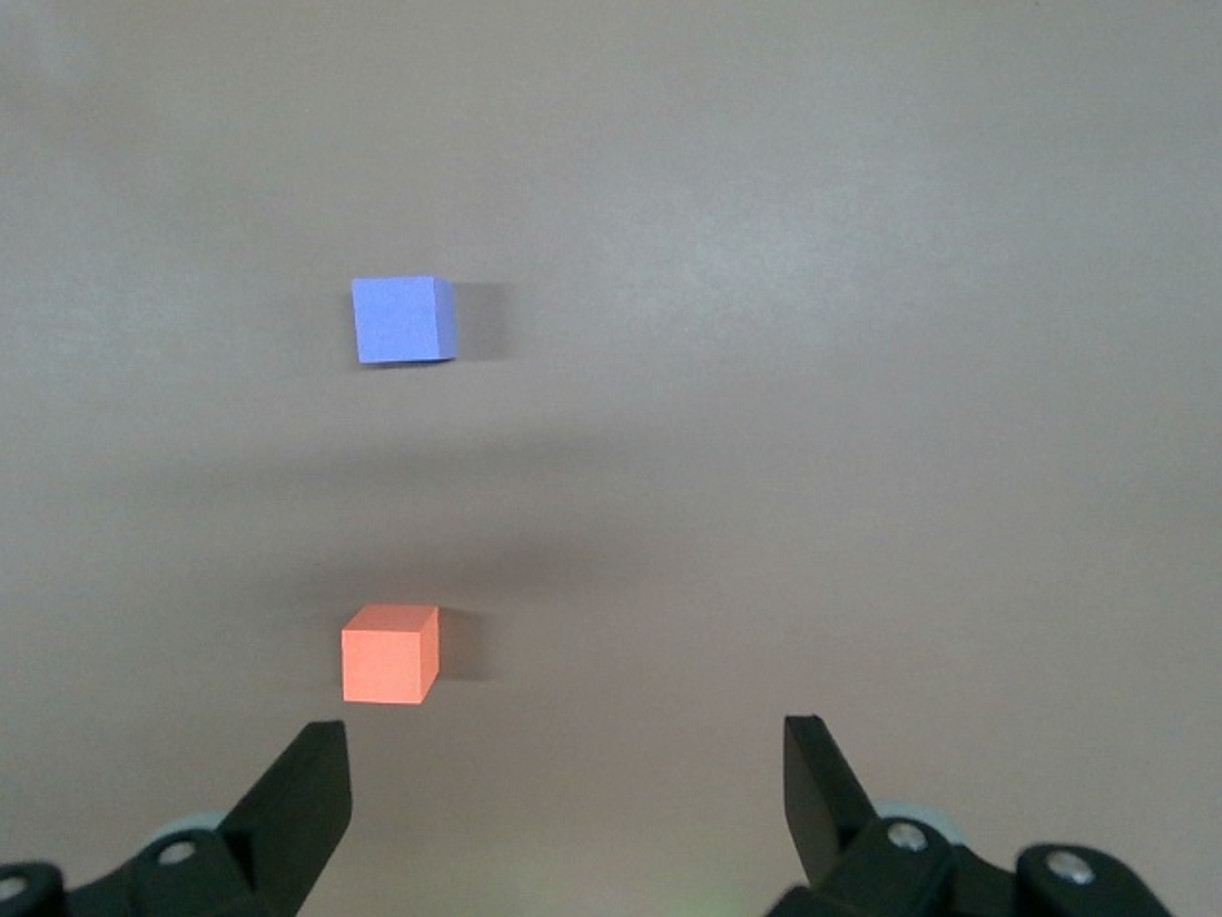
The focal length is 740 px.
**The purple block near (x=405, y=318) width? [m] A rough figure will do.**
0.08 meters

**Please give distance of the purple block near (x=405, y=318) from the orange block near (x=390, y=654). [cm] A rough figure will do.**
26 centimeters

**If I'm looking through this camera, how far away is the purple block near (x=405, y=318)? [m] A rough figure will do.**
0.53 meters

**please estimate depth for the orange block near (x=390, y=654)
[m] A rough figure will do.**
0.57 meters

